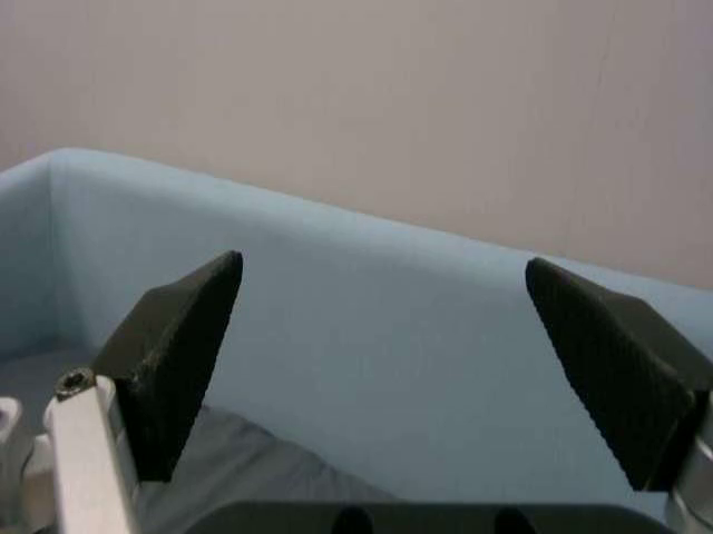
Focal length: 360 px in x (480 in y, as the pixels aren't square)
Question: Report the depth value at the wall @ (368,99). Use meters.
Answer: 0.726 m.

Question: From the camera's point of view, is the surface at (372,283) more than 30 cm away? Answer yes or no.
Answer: Yes.

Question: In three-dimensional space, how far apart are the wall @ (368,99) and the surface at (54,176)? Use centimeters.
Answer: 77.2 cm.

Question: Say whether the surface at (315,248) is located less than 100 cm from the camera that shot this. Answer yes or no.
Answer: Yes.

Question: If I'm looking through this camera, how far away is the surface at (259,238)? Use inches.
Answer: 28.2 in.

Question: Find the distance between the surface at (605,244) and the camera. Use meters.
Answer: 0.656 m.

